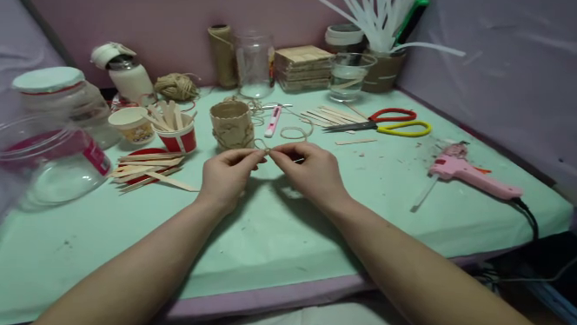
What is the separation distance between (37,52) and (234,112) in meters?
0.442

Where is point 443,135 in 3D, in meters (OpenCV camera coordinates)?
(0.279, -0.069, 0.545)

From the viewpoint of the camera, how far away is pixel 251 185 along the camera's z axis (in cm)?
43.1

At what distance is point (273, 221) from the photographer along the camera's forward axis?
392mm

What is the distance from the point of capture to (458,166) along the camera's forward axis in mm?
458

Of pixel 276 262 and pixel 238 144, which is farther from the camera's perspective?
pixel 238 144

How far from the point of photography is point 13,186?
0.377 m

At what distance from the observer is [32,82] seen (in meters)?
0.348

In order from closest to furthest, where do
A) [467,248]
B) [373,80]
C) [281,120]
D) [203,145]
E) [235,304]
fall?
[235,304] < [467,248] < [203,145] < [281,120] < [373,80]

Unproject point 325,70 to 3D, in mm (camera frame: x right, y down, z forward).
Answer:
(87, -288, 639)

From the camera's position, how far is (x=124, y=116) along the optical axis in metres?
0.450

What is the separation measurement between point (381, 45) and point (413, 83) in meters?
0.141

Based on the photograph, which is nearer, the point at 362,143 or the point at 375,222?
the point at 375,222

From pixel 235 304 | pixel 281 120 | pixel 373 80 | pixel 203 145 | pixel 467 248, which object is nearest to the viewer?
pixel 235 304

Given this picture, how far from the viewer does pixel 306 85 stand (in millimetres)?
669

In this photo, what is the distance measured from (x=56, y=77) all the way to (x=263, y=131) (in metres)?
0.372

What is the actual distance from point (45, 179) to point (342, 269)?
501 millimetres

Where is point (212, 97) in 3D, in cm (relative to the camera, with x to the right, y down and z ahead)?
(-18.8, -21.5, 64.4)

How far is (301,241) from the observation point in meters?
0.376

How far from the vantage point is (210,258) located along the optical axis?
349 millimetres

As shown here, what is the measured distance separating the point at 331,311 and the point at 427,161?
1.057ft

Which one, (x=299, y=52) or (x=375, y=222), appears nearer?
(x=375, y=222)

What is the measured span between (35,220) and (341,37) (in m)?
0.748
